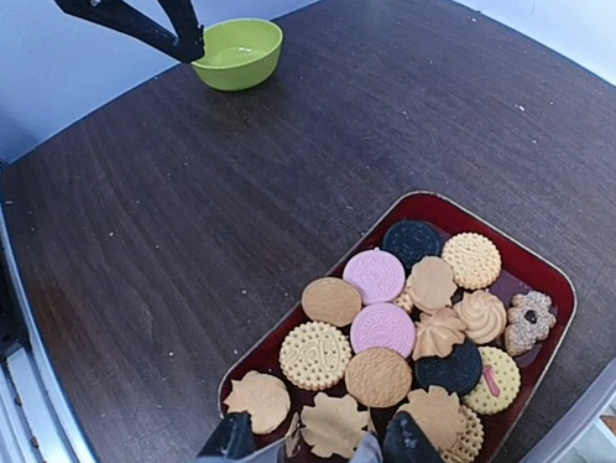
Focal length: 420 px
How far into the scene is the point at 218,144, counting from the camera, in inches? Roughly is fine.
16 in

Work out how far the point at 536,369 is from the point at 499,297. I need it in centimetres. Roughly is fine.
6 cm

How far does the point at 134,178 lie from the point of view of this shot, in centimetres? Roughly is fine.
40 cm

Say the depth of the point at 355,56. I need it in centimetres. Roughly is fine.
49 cm

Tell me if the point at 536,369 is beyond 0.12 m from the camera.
Yep

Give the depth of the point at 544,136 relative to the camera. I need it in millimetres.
394 mm

